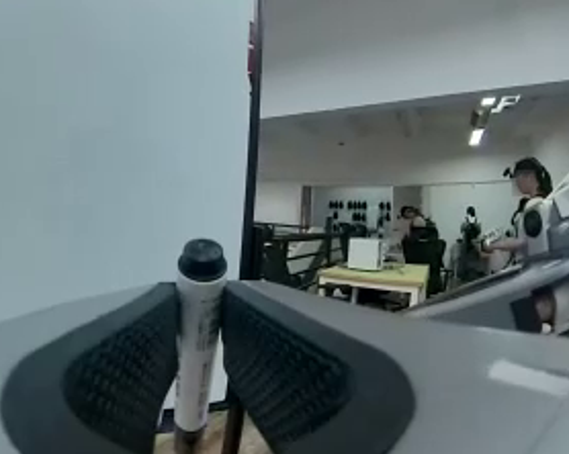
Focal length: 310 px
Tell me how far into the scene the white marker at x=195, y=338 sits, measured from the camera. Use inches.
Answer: Around 4.6 inches.
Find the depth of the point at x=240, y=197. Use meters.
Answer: The point at x=240, y=197 sits about 0.536 meters away.
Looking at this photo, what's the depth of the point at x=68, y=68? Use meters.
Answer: Close to 0.327 meters.
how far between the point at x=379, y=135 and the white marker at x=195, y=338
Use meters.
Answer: About 5.759 meters, straight-line.
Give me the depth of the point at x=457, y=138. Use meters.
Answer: Maybe 5.039 meters.
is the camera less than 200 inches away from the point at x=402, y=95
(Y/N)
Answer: Y
